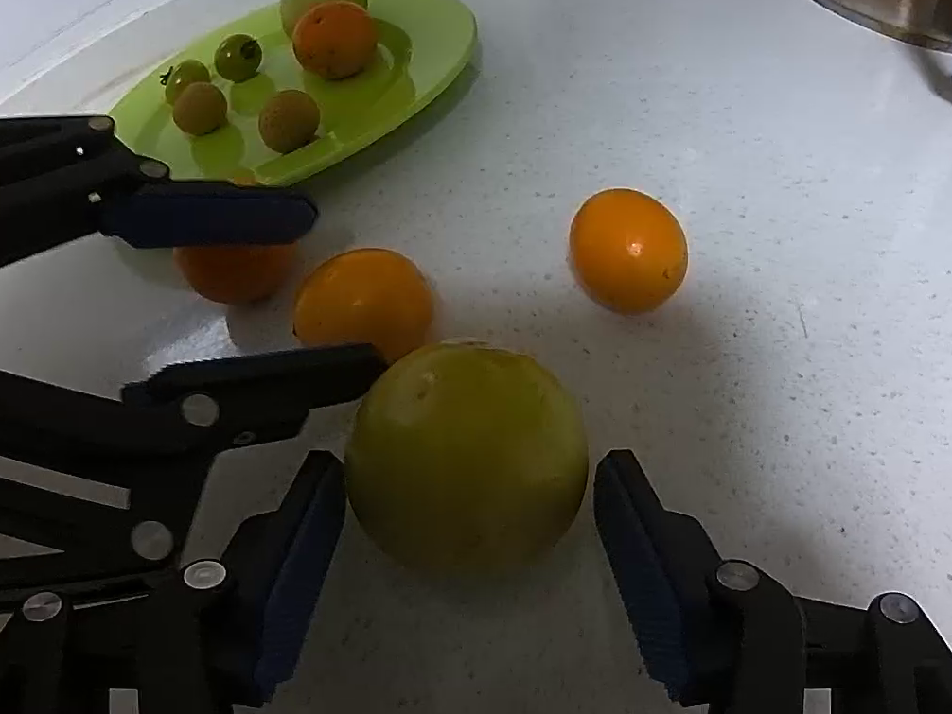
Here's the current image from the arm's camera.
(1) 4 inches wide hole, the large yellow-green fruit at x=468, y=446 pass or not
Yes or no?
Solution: Yes
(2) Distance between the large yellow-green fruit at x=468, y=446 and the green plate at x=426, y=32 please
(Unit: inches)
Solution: Taking depth into account, the large yellow-green fruit at x=468, y=446 and the green plate at x=426, y=32 are 9.6 inches apart.
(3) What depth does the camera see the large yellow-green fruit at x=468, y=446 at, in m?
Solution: The large yellow-green fruit at x=468, y=446 appears at a camera distance of 0.093 metres.
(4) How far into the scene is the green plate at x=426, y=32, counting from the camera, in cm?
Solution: Measured from the camera, the green plate at x=426, y=32 is 27.4 centimetres away.
